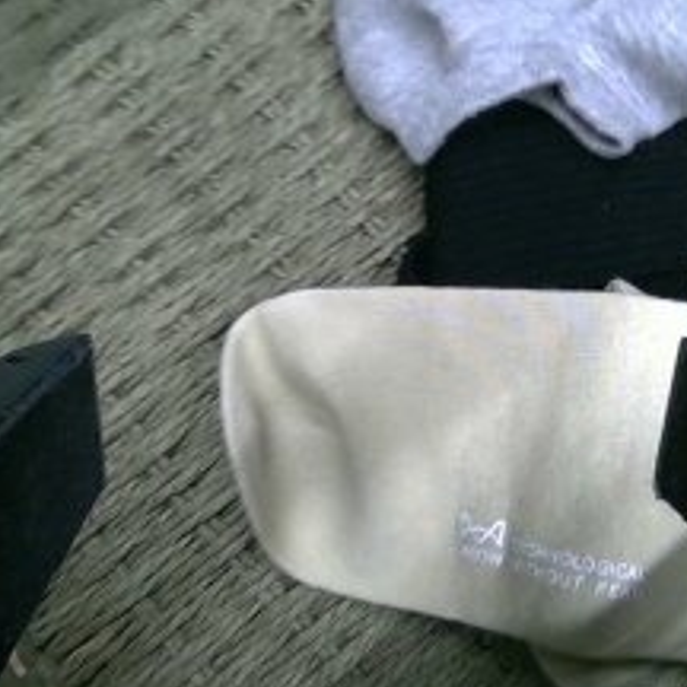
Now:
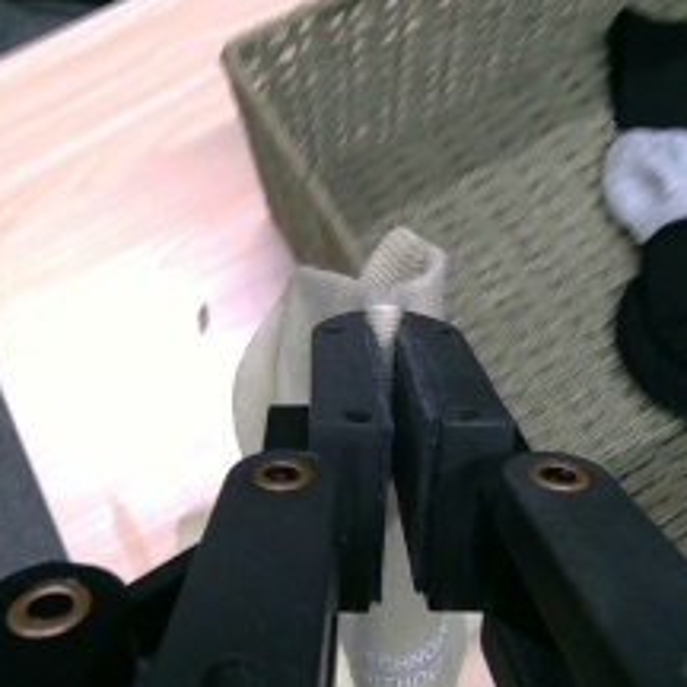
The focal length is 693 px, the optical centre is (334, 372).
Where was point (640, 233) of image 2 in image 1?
[417, 141]
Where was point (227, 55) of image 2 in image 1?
out of view
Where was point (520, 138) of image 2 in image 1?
out of view
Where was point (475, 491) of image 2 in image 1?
on the gripper
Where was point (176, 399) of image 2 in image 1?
out of view
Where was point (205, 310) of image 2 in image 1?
out of view
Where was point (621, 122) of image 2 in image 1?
out of view
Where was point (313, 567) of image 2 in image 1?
on the gripper
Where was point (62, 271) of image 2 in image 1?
out of view
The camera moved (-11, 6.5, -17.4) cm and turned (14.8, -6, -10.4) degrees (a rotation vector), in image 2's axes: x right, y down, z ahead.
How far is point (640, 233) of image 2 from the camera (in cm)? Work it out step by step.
Same point in image 1: (417, 141)
Lens distortion: small
With the camera's turn undone = (417, 141) rotated by (-14.8, 6, 10.4) degrees = (510, 349)
Disparity in x = 510 - 640 = -130 px
Pixels from centre = 510 - 334 = 176 px
Depth = (focal length * move right - pixels from centre * move ahead) / disparity = (693 * (-11) - 176 * (-17.4)) / (-130) = (-7623 - (-3062.4)) / (-130) = -4560.6 / (-130) = 35.1 cm
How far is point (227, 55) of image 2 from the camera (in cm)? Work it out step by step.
Same point in image 1: out of view, so can't triangulate
Estimated depth ~ 27.0 cm
